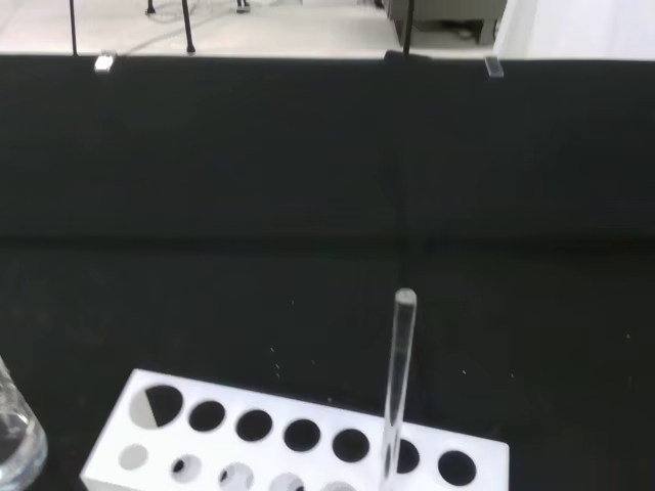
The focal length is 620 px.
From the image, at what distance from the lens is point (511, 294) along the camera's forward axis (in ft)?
1.804

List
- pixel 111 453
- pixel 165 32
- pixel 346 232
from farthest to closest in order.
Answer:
pixel 165 32
pixel 346 232
pixel 111 453

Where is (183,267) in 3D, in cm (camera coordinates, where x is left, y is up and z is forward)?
(13.1, -1.9, 55.7)

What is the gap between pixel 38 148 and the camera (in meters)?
0.667

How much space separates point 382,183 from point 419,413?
0.865 ft

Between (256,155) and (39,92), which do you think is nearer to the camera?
(256,155)

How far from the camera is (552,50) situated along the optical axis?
1.380m

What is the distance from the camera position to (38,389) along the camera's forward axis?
0.470m

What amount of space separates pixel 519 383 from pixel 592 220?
0.713 ft

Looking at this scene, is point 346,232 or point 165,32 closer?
point 346,232

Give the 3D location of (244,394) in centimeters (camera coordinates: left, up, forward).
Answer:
(5.2, -8.9, 37.4)

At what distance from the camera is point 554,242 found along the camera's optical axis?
1.956 feet

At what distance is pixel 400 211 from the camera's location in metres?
0.619

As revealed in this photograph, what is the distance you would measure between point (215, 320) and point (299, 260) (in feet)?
0.319

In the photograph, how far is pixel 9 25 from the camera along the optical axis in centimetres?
233.0

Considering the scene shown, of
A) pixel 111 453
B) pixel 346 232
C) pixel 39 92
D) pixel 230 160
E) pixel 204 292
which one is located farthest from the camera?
pixel 39 92

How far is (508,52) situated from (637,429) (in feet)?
4.327

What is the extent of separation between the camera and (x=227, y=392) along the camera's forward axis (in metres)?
0.374

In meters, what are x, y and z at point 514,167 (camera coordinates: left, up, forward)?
(-0.197, 0.085, 0.673)

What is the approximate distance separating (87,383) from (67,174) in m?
0.256

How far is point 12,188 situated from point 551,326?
1.711ft

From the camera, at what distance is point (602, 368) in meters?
0.499

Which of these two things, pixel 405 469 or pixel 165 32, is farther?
pixel 165 32
